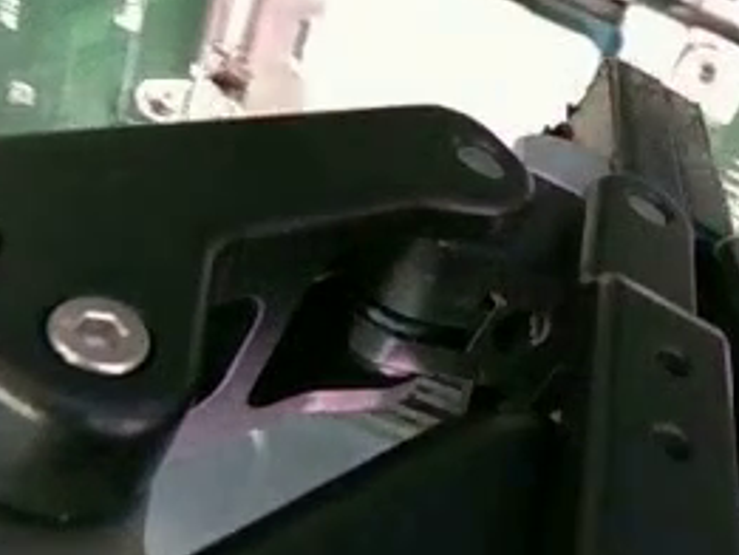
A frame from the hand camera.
depth to the point at <159, 168> = 9.3cm
lens-to-point at <559, 278> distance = 11.0cm
range to the point at <106, 46> = 20.2cm
farther target (the point at <692, 355>, the point at <284, 89>) = the point at <284, 89>
measured depth of the point at <593, 395> = 8.2cm
estimated depth of the point at <596, 392> = 8.2cm
